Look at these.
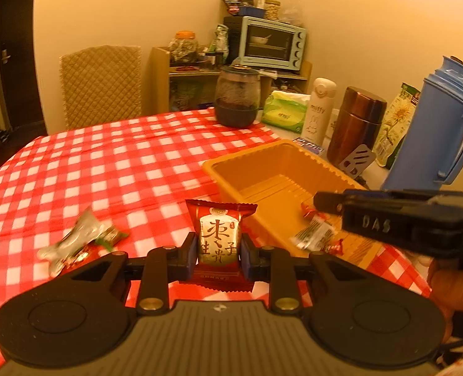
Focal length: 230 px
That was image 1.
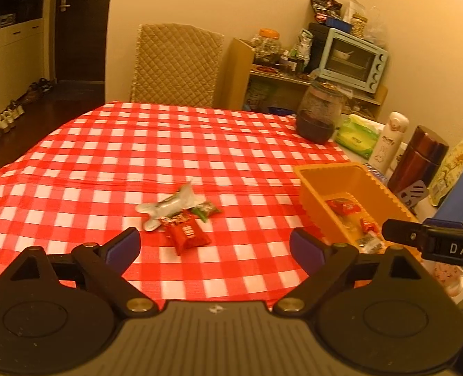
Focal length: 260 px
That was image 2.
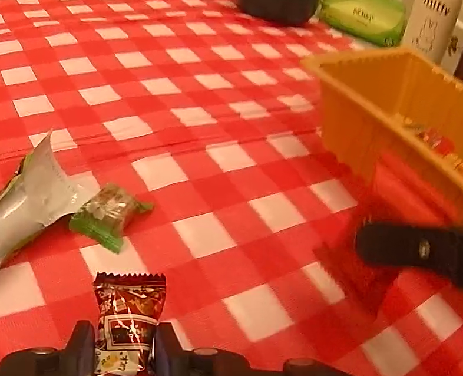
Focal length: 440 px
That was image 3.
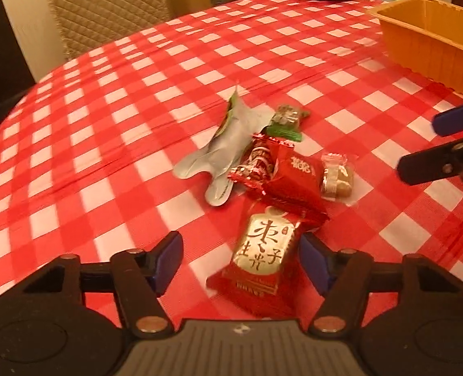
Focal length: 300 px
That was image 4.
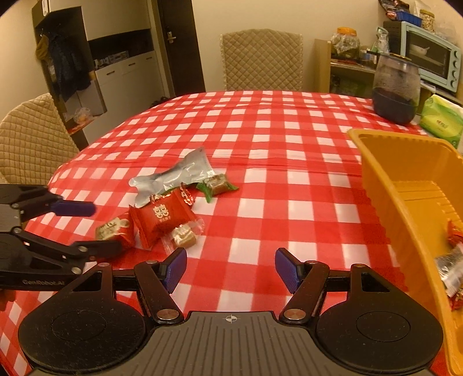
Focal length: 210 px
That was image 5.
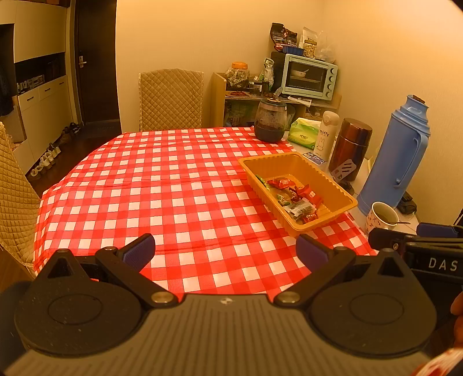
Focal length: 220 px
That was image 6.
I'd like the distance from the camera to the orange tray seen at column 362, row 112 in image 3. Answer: 0.290 metres
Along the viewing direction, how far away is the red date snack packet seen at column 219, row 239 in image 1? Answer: 0.139 metres
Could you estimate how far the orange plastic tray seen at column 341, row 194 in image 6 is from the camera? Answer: 0.493 metres
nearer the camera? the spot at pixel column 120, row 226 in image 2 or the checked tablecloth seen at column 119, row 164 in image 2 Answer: The spot at pixel column 120, row 226 in image 2
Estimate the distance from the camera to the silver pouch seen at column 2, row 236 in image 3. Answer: 0.186 metres
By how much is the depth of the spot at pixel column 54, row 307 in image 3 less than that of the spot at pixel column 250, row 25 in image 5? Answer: 0.786 metres
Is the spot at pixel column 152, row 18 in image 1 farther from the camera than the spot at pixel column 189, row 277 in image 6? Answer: Yes
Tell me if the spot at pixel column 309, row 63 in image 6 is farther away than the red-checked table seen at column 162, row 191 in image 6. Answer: Yes
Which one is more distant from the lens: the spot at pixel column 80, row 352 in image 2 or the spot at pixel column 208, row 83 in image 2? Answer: The spot at pixel column 208, row 83 in image 2
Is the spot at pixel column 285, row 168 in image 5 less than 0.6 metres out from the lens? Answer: Yes
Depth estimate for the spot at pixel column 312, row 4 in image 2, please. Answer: 1.209 metres
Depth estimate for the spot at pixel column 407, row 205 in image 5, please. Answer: 0.208 metres
